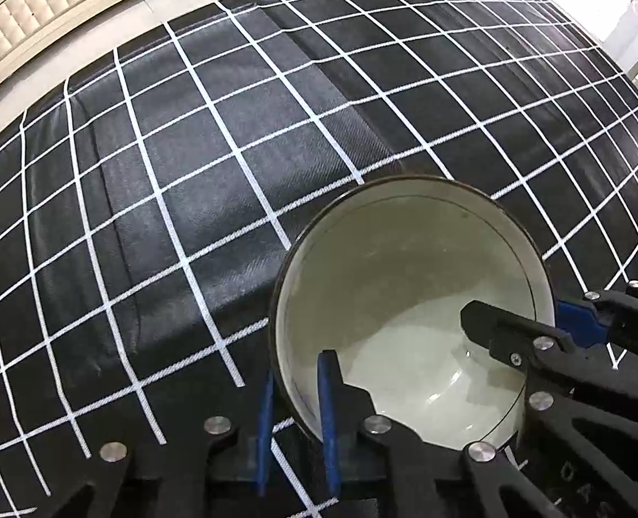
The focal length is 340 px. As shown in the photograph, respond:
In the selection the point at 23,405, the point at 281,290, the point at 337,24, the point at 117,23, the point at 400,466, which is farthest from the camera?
the point at 117,23

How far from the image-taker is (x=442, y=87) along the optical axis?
206mm

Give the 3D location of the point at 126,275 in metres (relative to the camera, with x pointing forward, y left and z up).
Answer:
(0.160, 0.101, -0.008)

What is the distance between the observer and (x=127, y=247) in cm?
16.5

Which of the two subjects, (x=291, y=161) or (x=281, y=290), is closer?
(x=281, y=290)

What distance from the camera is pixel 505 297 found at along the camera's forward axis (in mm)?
125

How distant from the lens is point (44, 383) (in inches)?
5.45

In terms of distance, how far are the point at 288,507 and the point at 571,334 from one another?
0.15 meters

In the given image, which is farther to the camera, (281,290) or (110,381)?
(110,381)

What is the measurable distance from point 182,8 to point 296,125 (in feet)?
3.70

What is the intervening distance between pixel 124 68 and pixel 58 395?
0.24m

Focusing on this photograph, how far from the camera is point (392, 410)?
0.14 meters

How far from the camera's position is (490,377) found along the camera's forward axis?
0.421 feet

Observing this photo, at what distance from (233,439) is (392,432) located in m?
0.04

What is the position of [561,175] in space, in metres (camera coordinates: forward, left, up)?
(0.191, -0.172, 0.060)

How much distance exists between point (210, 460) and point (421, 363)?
0.345 ft

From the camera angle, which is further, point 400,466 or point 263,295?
point 263,295

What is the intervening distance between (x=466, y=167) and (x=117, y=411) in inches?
9.33

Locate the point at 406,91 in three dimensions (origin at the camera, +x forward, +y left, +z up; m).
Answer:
(0.202, -0.059, 0.111)

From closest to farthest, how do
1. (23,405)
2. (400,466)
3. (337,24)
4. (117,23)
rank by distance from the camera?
(400,466), (23,405), (337,24), (117,23)

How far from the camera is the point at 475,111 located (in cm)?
20.1

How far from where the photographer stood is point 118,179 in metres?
0.18

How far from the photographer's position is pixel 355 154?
18.5cm
